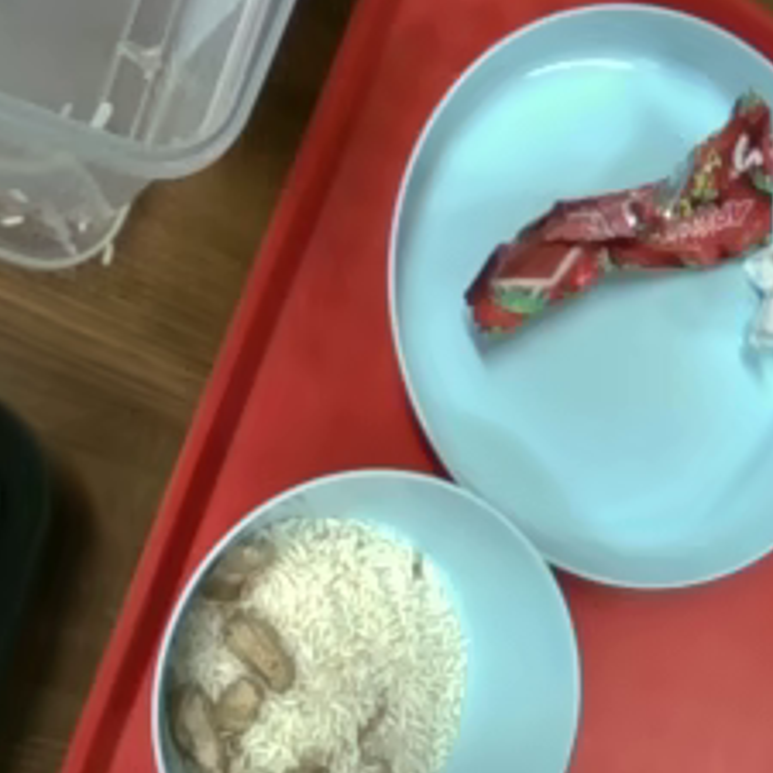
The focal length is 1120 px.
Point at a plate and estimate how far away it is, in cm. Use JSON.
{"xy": [651, 441], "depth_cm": 37.1}
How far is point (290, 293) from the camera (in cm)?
33.0
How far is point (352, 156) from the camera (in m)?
0.338
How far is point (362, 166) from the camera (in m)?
0.339
